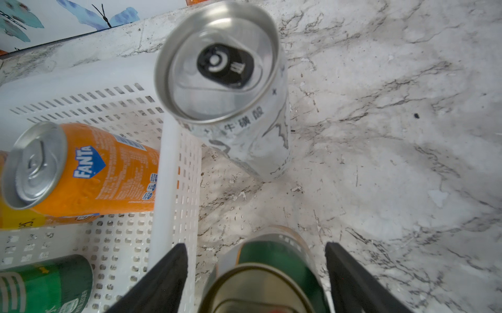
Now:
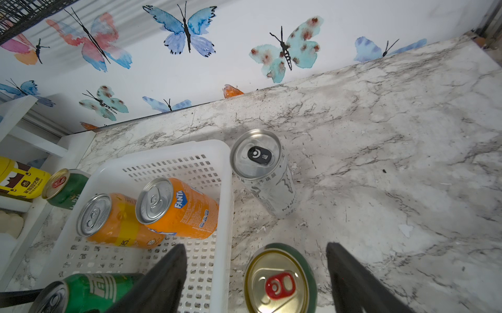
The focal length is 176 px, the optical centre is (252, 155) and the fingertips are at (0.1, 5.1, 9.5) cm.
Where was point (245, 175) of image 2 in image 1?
[192, 113]
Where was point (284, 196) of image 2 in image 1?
[275, 156]
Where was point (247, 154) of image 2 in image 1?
[196, 65]
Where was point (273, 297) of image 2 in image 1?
out of view
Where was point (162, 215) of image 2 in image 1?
[49, 192]
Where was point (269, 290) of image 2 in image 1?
out of view
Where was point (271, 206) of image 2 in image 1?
[252, 169]
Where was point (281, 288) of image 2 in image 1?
out of view
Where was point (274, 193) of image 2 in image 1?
[258, 152]
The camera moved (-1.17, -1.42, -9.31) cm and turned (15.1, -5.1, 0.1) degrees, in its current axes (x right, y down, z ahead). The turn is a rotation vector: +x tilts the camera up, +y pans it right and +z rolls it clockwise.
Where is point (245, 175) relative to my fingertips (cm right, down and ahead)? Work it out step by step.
Match in image 1: (192, 113)
Lens distortion: small
Without the rotation = (192, 113) rotated by (-15.1, 5.1, -0.1) degrees = (210, 161)
Parallax in x = 210 - 245 = -35 px
Pixels from centre = 210 - 252 = -42 px
Depth = (focal length * move right - pixels from centre * move ahead) / parallax = (176 * (-1.17) - (-42) * (-9.31)) / (-35) = (-205.92 - 391.02) / (-35) = -596.94 / (-35) = 17.1 cm
Right of the camera: about -0.6 cm
Down from the camera: about 1.8 cm
Offset = (right, down, depth) - fingertips = (-0.6, 1.8, 17.1) - (0.1, 5.1, 9.5) = (-0.7, -3.3, 7.6) cm
Between the fingers? no
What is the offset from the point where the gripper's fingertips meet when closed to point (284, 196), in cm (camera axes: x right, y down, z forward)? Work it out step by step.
Match in image 1: (275, 156)
Lens distortion: small
Without the rotation = (275, 156) rotated by (-15.1, 5.1, -0.1) degrees = (292, 204)
Parallax in x = 292 - 284 = 8 px, too small to triangulate
Depth: about 20.7 cm
Right of the camera: about 3.8 cm
Down from the camera: about 4.5 cm
Offset = (right, down, depth) - fingertips = (3.8, 4.5, 20.7) - (0.1, 5.1, 9.5) = (3.7, -0.6, 11.2) cm
Between the fingers? no
